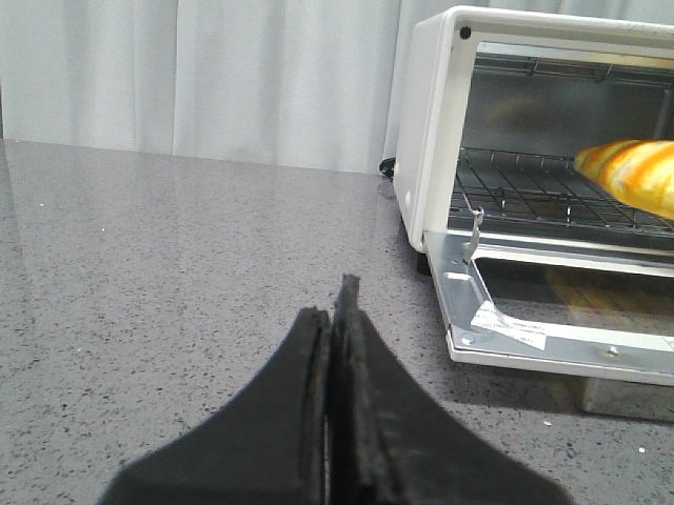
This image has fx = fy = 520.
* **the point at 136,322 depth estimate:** 32 centimetres.
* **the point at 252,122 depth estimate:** 77 centimetres.
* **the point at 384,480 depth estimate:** 6 centimetres.
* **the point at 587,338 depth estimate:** 28 centimetres.
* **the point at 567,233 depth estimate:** 44 centimetres.
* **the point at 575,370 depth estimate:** 26 centimetres.
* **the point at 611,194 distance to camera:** 40 centimetres.
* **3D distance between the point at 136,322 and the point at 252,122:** 49 centimetres.
